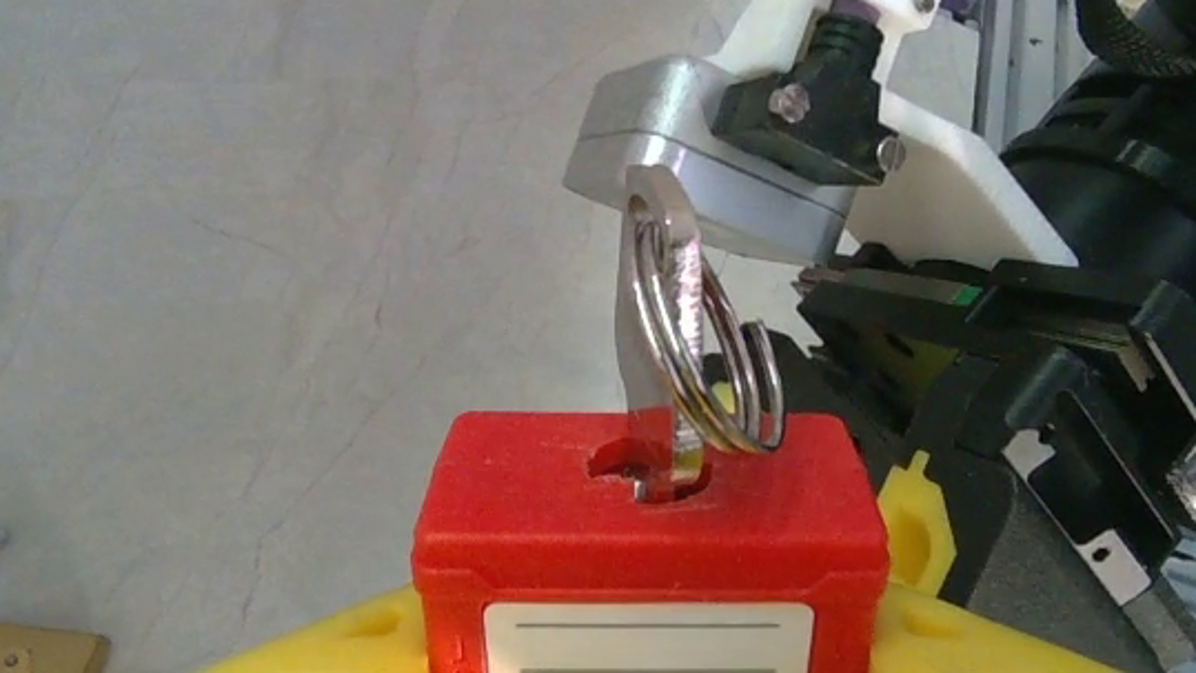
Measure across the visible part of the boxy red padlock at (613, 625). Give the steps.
Physical size ≈ 3.5 cm
Edge pixels: (427, 625), (873, 625)
Size in the image = 873 - 427 = 446 px
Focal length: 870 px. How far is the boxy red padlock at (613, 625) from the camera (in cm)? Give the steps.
Distance from the camera = focal length * physical size / size in the image = 870 * 3.5 / 446 = 6.8 cm
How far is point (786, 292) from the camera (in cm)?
40.1
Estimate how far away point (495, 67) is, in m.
0.425
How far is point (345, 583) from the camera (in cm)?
30.3
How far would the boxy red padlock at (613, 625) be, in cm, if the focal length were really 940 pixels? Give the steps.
Distance from the camera = focal length * physical size / size in the image = 940 * 3.5 / 446 = 7.4 cm
